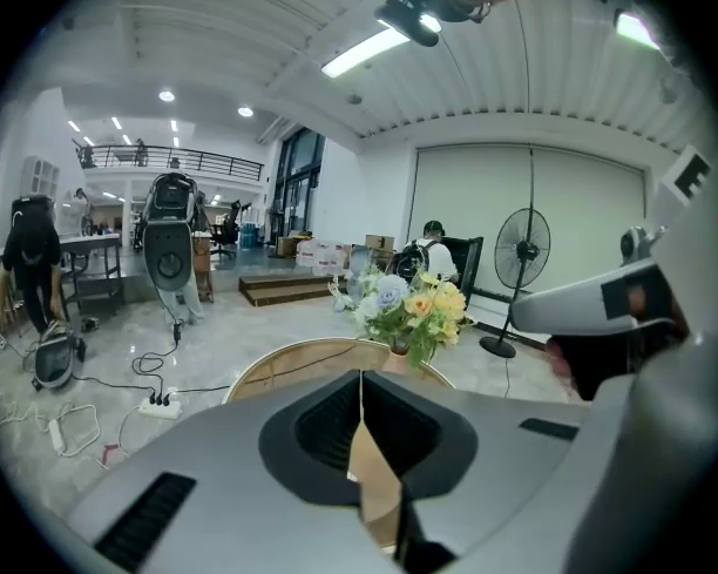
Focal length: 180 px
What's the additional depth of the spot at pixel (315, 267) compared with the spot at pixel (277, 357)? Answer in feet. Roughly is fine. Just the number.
8
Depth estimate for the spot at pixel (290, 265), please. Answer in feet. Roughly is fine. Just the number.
10
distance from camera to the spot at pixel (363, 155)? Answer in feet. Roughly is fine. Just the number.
9
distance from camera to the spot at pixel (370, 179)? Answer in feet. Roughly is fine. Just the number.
9
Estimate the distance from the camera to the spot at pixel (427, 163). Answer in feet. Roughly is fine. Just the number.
8
